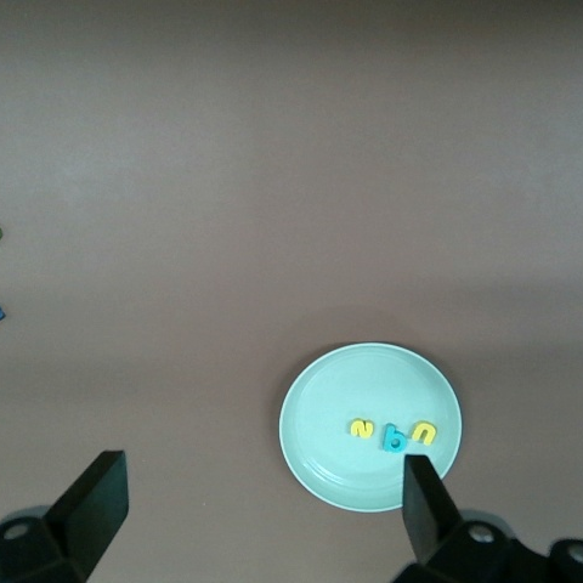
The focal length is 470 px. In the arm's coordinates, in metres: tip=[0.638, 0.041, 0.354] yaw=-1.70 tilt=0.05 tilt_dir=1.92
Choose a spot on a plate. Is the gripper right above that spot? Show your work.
Plate: pixel (358, 389)
Where the gripper would land: (301, 303)
Error right in the image ≈ 0.062 m
Error up in the image ≈ -0.098 m
Image right, in the arm's axes = (cos(yaw), sin(yaw)) = (cos(-1.70), sin(-1.70)) = (-0.129, -0.992)
Image up, in the arm's axes = (-sin(yaw), cos(yaw)) = (0.992, -0.129)
Move = error right × image right + error up × image up = 0.062 × (-0.129, -0.992) + (-0.098) × (0.992, -0.129) = (-0.105, -0.049) m
Target = tip + move = (0.638, 0.041) + (-0.105, -0.049) = (0.533, -0.008) m
Distance to move = √((-0.105)² + (-0.049)²) = 0.116 m
Lined up (within 0.02 m)? 0.116 ≥ 0.02, so no
